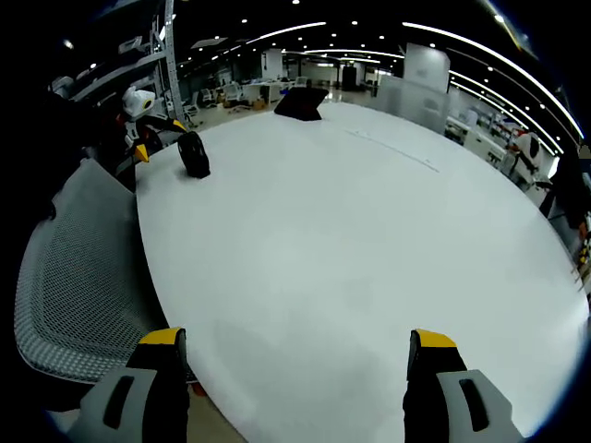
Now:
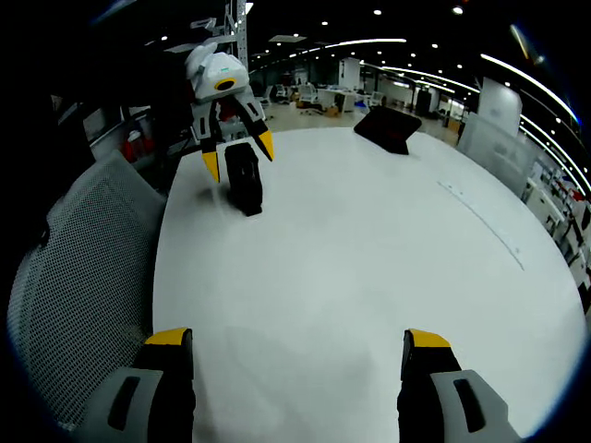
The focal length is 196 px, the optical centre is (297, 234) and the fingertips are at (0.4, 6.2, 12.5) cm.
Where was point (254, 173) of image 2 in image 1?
[201, 149]
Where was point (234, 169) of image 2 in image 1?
[186, 148]
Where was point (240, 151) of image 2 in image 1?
[188, 137]
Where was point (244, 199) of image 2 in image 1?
[195, 169]
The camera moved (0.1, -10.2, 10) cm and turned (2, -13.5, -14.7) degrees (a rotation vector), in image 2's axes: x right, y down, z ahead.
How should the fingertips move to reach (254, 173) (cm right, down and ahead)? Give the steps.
Same point in image 1: (201, 149)
Lens distortion: too large to triangulate
Estimated depth: about 26.2 cm
Right of the camera: about -6.1 cm
Down from the camera: about -8.6 cm
Offset = (right, down, depth) - fingertips = (-6.1, -8.6, 26.2) - (0.4, 6.2, 12.5) = (-6.5, -14.8, 13.7) cm
Would the fingertips close on that exact spot? no
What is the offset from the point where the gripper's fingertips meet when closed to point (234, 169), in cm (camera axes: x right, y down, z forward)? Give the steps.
Same point in image 1: (186, 148)
Lens distortion: too large to triangulate
Estimated depth: about 25.6 cm
Right of the camera: about -9.0 cm
Down from the camera: about -9.3 cm
Offset = (right, down, depth) - fingertips = (-9.0, -9.3, 25.6) - (0.4, 6.2, 12.5) = (-9.4, -15.5, 13.1) cm
Would the fingertips close on that exact spot? no
